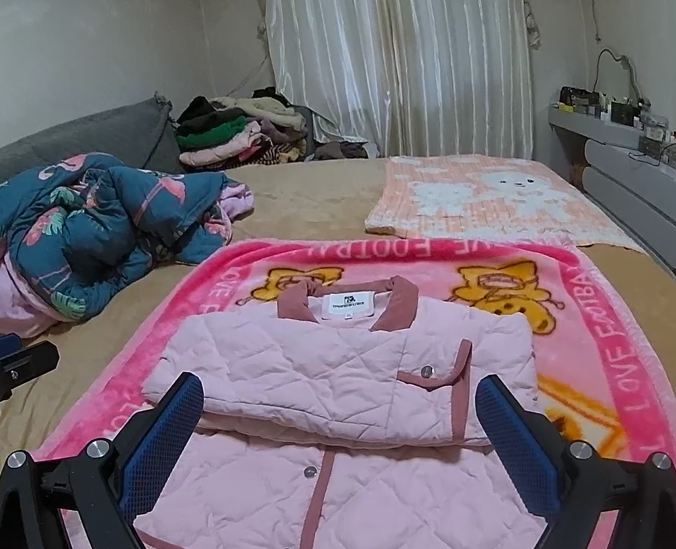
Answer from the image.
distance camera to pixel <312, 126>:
2.56 meters.
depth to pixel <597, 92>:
1.85 meters.
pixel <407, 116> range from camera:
2.41 meters.
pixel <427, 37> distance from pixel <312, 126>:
1.20 meters.
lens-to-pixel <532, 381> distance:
0.34 meters.
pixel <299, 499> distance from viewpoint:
0.28 meters.
